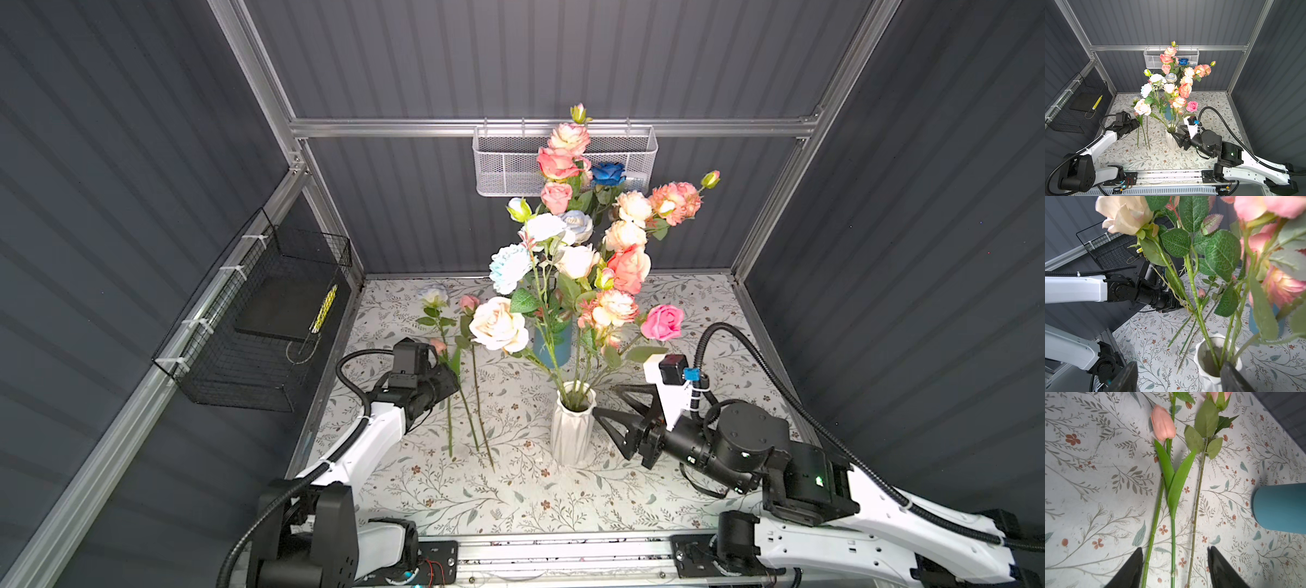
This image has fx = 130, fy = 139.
Prompt: I need the offset from my fingertips to the white ribbed vase @ (1209, 380) along my own left/right, up/down and forward/back axes. In cm, please. Return JSON. Use signs: + is right and up and forward.
Response: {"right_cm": 4.4, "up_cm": -9.6, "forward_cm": 5.1}

